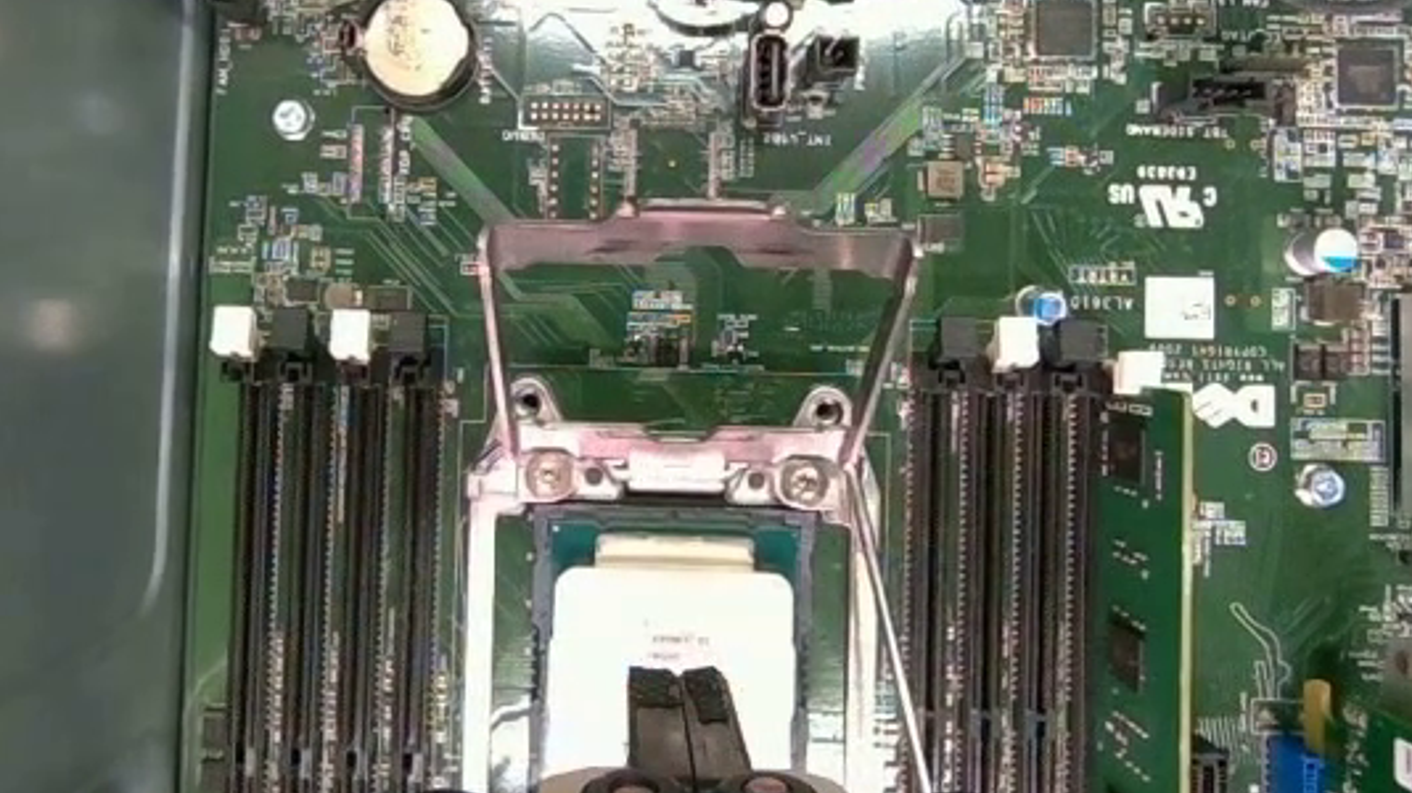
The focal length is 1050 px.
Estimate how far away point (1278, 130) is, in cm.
19.7
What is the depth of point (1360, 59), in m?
0.197
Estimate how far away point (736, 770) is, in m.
0.121
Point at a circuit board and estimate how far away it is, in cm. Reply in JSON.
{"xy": [1146, 514], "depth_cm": 17.2}
